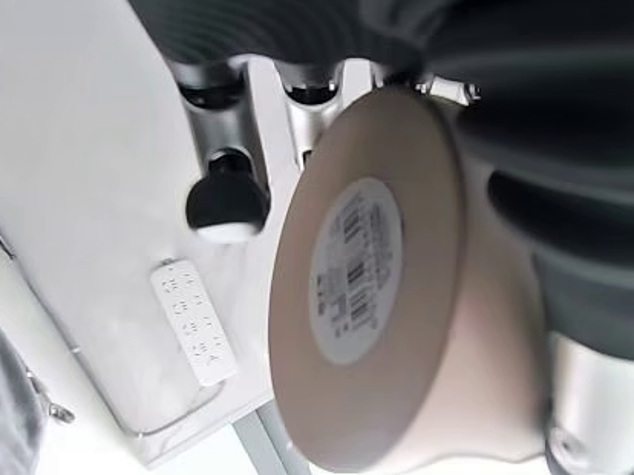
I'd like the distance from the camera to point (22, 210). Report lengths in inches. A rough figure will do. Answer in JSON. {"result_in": 30}
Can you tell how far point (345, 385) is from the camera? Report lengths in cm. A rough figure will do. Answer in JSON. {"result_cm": 10}
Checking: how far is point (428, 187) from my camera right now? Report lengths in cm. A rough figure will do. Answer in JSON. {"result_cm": 9}
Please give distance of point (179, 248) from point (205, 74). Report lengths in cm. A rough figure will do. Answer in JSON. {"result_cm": 75}
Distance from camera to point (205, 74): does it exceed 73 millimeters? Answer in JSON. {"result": true}
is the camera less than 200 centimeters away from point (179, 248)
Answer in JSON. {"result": true}
